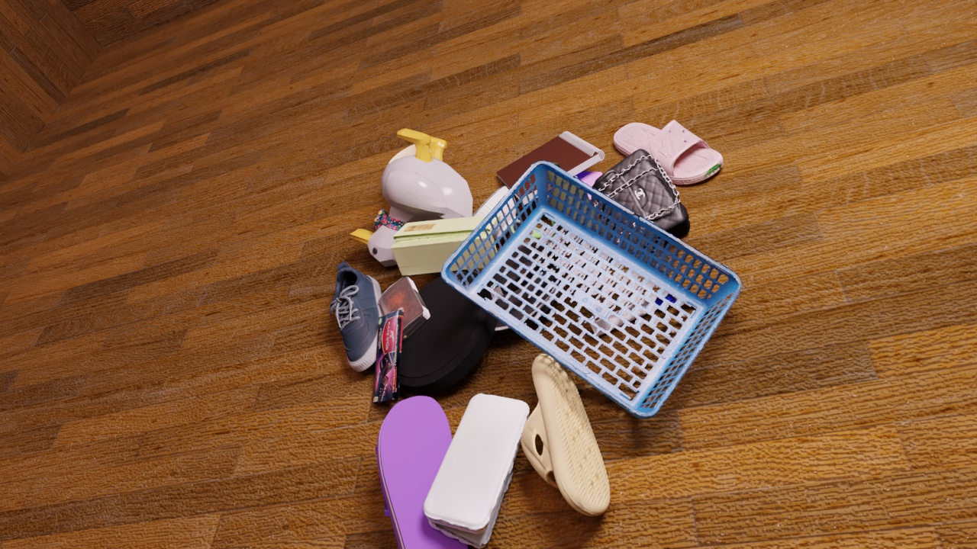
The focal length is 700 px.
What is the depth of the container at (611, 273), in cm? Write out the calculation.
Edges: (491, 211), (698, 353)
True size: about 37.0 cm
Apparent size = sqrt((698 - 491)^2 + (353 - 211)^2) = 251 px
Distance from the camera = focal length * true size / apparent size = 700 * 37.0 / 251 = 103.2 cm
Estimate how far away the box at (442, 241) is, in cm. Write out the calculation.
Edges: (394, 235), (477, 226)
True size: about 14.6 cm
Apparent size = sqrt((477 - 394)^2 + (235 - 226)^2) = 83 px
Distance from the camera = focal length * true size / apparent size = 700 * 14.6 / 83 = 123.1 cm
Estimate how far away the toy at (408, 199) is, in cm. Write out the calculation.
Edges: (444, 140), (387, 266)
True size: about 26.9 cm
Apparent size = sqrt((444 - 387)^2 + (266 - 140)^2) = 138 px
Distance from the camera = focal length * true size / apparent size = 700 * 26.9 / 138 = 136.4 cm
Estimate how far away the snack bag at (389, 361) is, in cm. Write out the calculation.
Edges: (392, 312), (384, 402)
True size: about 15.2 cm
Apparent size = sqrt((392 - 384)^2 + (402 - 312)^2) = 90 px
Distance from the camera = focal length * true size / apparent size = 700 * 15.2 / 90 = 118.2 cm
